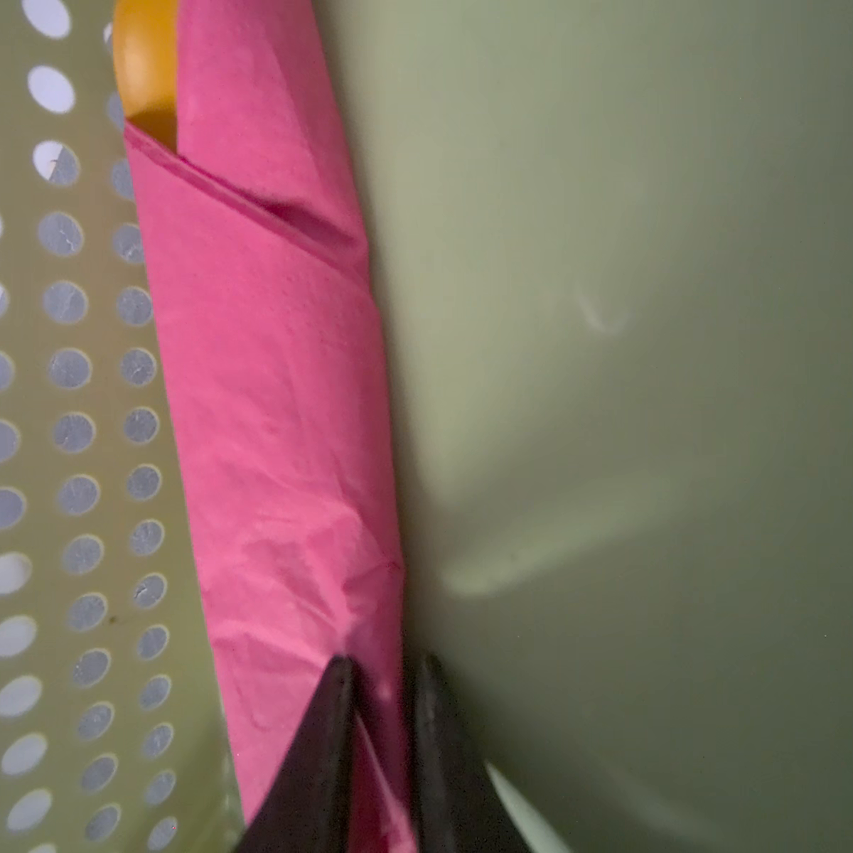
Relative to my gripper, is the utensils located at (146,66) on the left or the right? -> Left!
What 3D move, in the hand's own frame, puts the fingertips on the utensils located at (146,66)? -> Left 0.048 m; up 0.103 m; forward 0.058 m
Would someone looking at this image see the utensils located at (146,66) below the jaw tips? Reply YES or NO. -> NO
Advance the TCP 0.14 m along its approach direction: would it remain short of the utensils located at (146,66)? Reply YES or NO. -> NO
